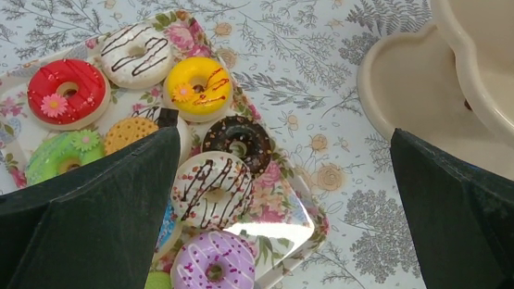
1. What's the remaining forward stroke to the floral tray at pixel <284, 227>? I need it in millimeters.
44 mm
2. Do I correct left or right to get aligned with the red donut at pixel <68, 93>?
left
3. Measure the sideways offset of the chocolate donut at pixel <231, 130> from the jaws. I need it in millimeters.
left: 54 mm
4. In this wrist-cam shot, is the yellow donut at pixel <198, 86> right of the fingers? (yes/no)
no
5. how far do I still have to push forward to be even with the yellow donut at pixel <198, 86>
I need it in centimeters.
15.7 cm
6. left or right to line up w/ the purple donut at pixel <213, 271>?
left
